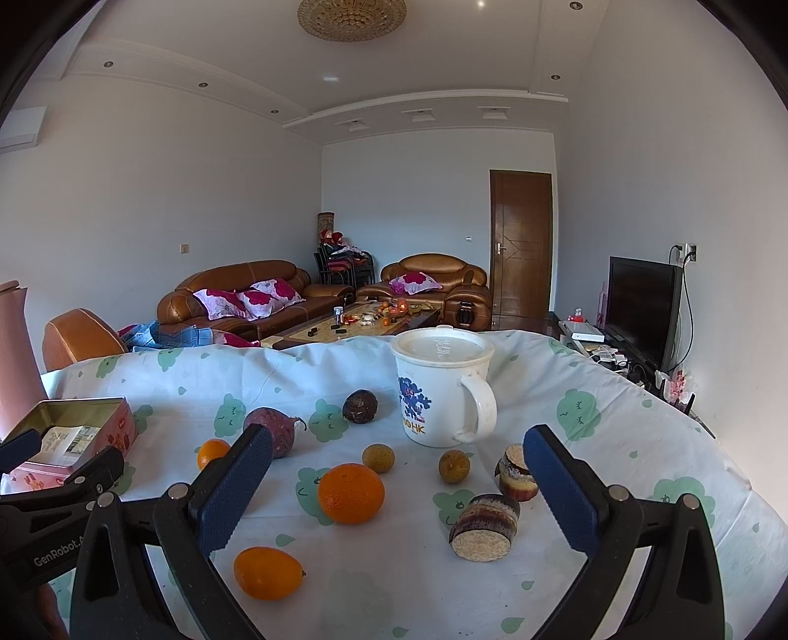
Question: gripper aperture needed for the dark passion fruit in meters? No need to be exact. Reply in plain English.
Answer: Close to 0.04 m.

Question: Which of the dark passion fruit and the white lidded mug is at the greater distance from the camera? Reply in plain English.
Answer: Farther: the dark passion fruit

